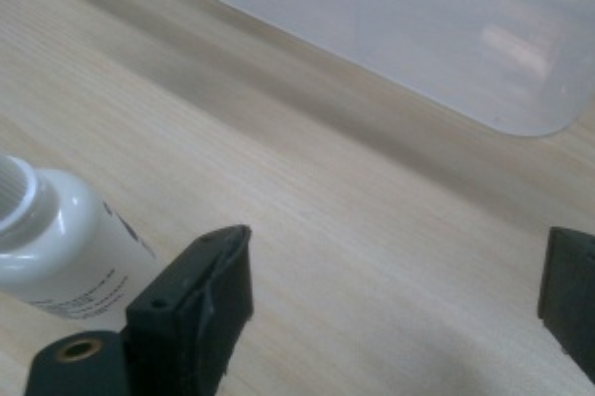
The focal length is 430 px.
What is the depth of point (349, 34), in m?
0.197
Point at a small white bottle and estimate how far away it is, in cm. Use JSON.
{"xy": [50, 247], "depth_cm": 9.3}
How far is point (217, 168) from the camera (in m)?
0.163
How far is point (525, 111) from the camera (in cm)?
17.8
